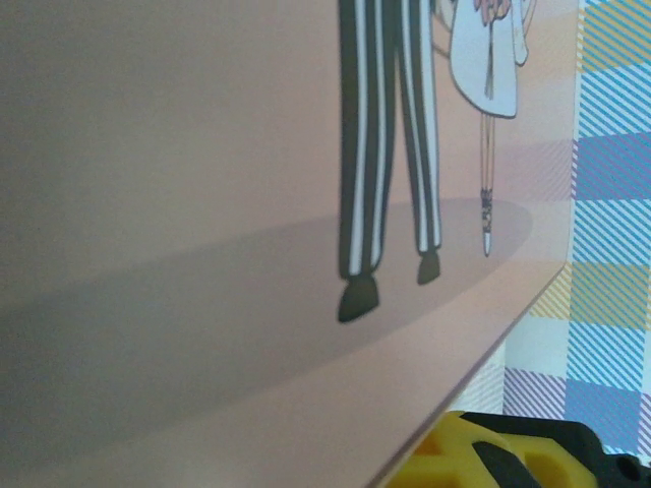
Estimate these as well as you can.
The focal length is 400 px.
**Question:** distance from camera to pixel (641, 257), in inches? A rough figure will do.
**Answer:** about 21in

**Question:** Tell me how far into the scene pixel (82, 116) sits, measured from the camera. Measure in inches. A rough figure will do.
**Answer:** about 1in

**Question:** What's the depth of pixel (627, 312) in this frame, in inches? A rough figure will do.
**Answer:** about 21in

**Question:** depth from camera for pixel (625, 207)
Measure in inches. A rough figure will do.
**Answer:** about 21in

